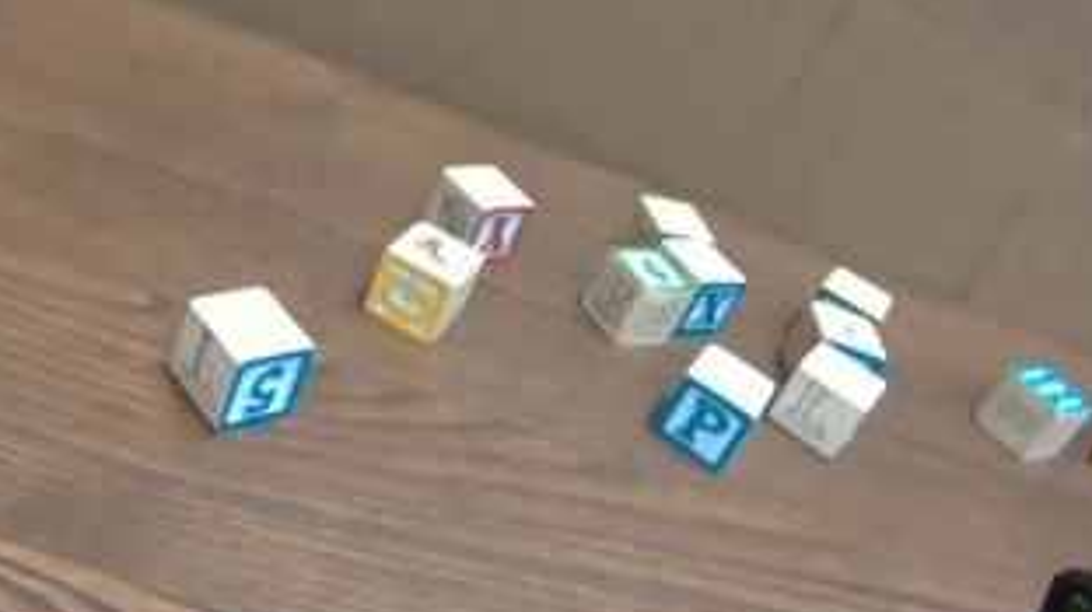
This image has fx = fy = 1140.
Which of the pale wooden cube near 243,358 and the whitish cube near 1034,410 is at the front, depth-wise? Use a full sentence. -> Between the pale wooden cube near 243,358 and the whitish cube near 1034,410, the one that comes first in depth is the pale wooden cube.
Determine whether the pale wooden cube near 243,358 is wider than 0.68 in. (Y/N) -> Y
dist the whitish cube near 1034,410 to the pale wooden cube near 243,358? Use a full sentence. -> The vector from the whitish cube near 1034,410 to the pale wooden cube near 243,358 has a length of 14.8 in.
